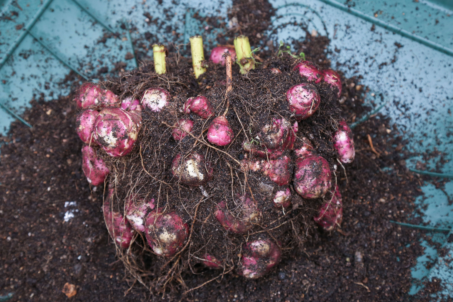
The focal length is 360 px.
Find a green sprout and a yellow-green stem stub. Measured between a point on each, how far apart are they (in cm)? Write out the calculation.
Green sprout: pixel (289, 52), depth ≈ 38.4 cm
Yellow-green stem stub: pixel (197, 55), depth ≈ 38.6 cm
Gap across the image ≈ 9.8 cm
Depth gap = 38.6 − 38.4 = 0.2 cm
Distance = √(gap across the image² + depth gap²) = √(9.8² + 0.2²) = 9.8 cm
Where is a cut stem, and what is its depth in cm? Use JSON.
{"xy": [228, 79], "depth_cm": 35.3}
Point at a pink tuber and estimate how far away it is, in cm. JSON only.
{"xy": [116, 223], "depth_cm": 37.4}
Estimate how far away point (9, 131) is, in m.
0.44
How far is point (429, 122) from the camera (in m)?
0.43
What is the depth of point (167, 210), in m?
0.35
